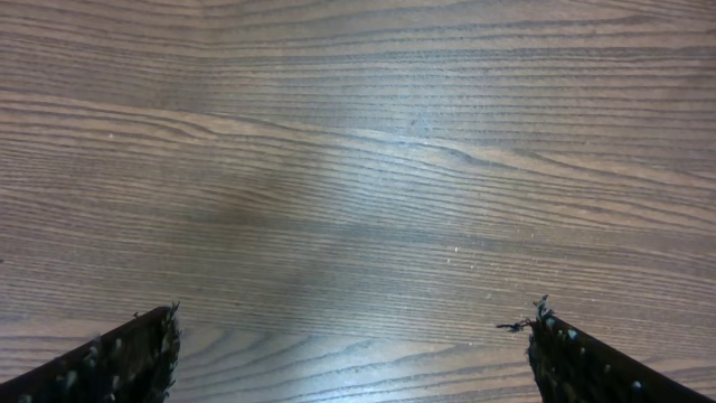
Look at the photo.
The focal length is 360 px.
Q1. Taking 590 mm as the threshold, is point (558, 162) beyond it from the camera? Reply YES or NO.
A1. NO

Q2. Estimate how far from the lens point (126, 235) is. (in millimeters)
A2. 269 mm

Q3. From this vantage point, how far off is point (445, 264)? (in millimeters)
A3. 293 mm

Q4. From where this photo was taken, how far away is point (351, 178)? (in millimeters)
A4. 281 mm

Q5. Give me the depth of point (261, 312). (in millimeters)
A5. 282 mm

Q6. the depth at point (350, 208)? (in millimeters)
A6. 282 mm

Q7. What's the depth of point (446, 254) in this frame? (in millimeters)
A7. 292 mm

